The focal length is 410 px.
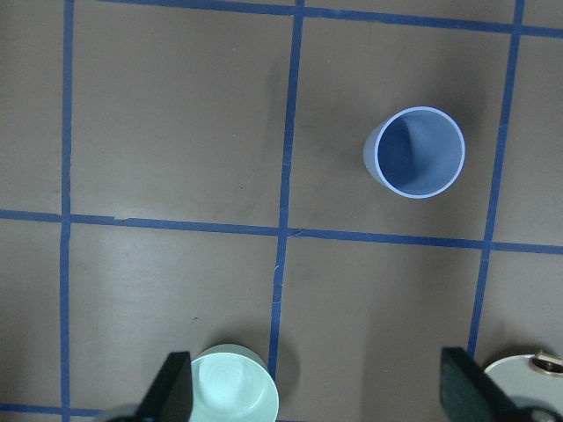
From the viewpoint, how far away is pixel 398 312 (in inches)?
18.93

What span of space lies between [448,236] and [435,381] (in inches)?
7.02

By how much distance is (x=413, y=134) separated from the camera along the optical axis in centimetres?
43.3

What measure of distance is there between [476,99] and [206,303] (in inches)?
14.94

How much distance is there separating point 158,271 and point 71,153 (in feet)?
0.530

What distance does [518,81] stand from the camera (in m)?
0.444

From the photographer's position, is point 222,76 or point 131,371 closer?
point 222,76

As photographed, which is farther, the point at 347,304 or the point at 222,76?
the point at 347,304

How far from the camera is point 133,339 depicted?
48.1 centimetres

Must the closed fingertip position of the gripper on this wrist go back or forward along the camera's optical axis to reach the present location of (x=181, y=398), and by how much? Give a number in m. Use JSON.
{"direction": "back", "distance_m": 0.029}

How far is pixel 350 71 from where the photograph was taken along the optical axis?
0.441 meters

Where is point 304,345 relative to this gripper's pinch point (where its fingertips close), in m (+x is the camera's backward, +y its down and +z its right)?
(-0.325, 0.102, 0.014)

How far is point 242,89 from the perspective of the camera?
442mm

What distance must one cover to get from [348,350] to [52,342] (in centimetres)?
35.0

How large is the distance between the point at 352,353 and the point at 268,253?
158mm

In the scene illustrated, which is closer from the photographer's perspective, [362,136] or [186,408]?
[186,408]

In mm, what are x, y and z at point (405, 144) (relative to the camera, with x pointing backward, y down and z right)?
(-450, -73, 134)

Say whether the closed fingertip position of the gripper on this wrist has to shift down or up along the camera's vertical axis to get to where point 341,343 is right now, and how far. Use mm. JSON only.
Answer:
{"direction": "down", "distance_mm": 99}

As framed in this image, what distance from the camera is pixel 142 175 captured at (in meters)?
0.454

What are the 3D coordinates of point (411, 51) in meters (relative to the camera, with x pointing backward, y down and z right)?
(-0.438, -0.171, 0.137)

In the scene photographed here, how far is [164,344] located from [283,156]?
261mm

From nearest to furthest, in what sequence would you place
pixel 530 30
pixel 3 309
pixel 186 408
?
pixel 186 408
pixel 530 30
pixel 3 309

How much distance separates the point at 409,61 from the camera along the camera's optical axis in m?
0.440

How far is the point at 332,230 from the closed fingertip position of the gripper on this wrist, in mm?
311

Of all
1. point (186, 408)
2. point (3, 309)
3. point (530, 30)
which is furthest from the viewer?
point (3, 309)

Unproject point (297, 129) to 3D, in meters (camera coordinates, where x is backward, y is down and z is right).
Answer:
(-0.449, -0.089, 0.016)

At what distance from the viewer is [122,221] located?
1.513ft
